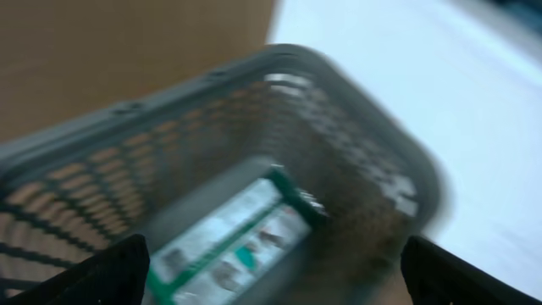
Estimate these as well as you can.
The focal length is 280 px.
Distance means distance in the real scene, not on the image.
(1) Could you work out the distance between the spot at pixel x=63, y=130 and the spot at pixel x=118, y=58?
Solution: About 215 millimetres
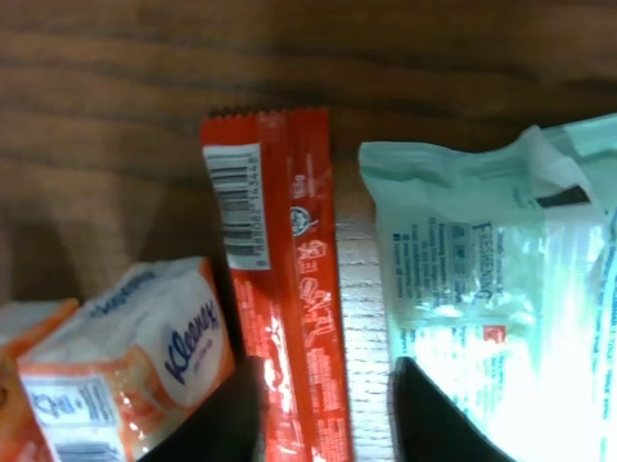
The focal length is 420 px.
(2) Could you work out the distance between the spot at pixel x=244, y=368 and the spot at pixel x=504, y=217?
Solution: About 67 millimetres
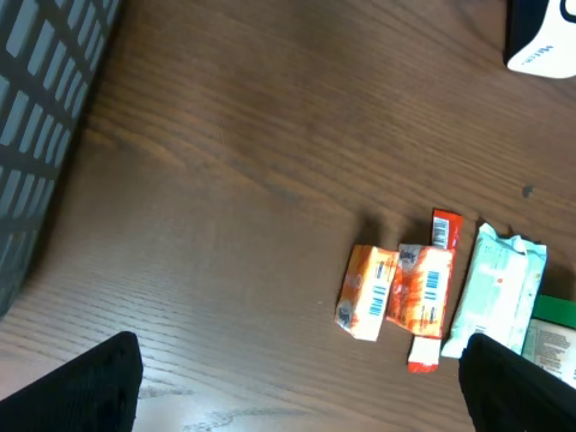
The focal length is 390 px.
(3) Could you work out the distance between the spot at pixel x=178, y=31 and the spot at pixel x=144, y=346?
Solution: About 270 millimetres
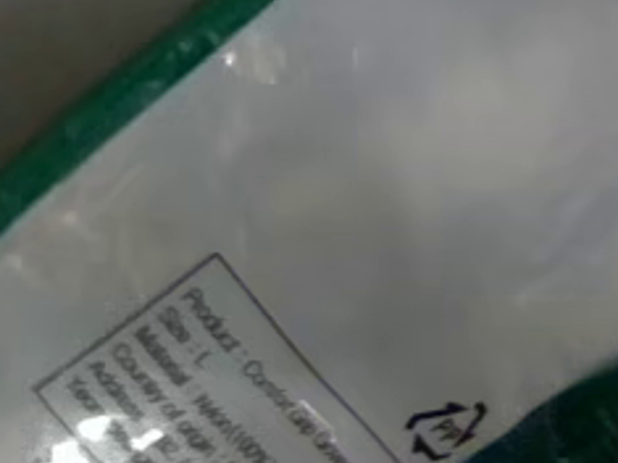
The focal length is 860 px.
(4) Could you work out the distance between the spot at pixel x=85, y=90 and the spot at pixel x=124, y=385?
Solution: About 27 millimetres
